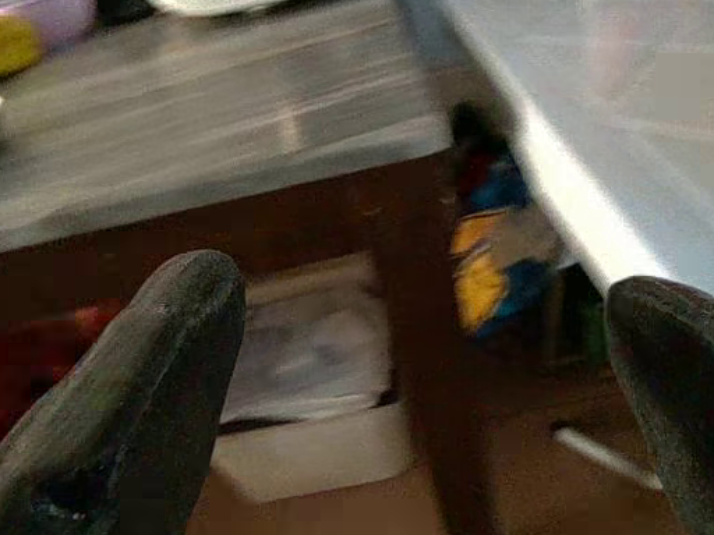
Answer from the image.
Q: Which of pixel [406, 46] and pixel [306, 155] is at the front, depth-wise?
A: Pixel [306, 155]
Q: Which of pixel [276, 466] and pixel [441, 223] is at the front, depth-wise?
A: Pixel [441, 223]
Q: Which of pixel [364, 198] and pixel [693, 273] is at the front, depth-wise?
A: Pixel [693, 273]
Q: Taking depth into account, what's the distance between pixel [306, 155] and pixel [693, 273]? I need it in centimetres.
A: 21.8 cm
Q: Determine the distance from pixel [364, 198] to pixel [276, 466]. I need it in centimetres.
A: 66.3 cm
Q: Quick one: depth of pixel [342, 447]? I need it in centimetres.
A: 86.0 cm
